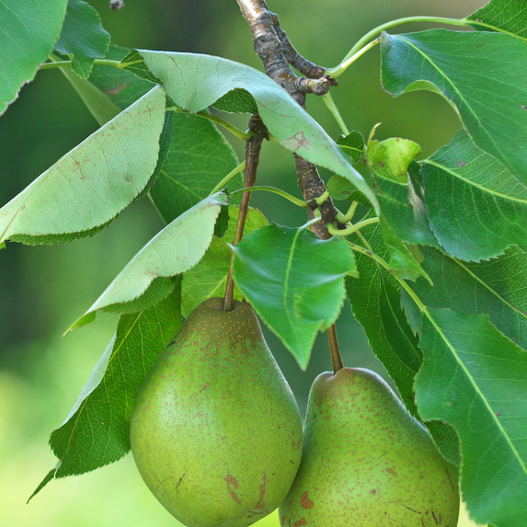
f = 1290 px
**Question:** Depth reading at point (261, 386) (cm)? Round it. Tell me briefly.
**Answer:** The camera is 43 cm from point (261, 386).

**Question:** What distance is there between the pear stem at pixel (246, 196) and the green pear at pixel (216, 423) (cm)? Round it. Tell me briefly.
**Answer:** About 8 cm apart.

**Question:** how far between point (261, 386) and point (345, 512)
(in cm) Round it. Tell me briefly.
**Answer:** Around 5 cm, point to point.

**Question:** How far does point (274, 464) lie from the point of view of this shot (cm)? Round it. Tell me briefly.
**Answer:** Looks like 42 cm.

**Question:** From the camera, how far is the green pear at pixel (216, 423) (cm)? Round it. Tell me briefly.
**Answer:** Its depth is about 42 cm.

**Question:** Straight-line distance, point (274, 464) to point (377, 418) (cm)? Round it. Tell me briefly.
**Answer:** The distance is about 5 cm.

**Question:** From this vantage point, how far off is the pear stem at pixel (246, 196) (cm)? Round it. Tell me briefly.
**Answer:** The camera is 44 cm from the pear stem at pixel (246, 196).

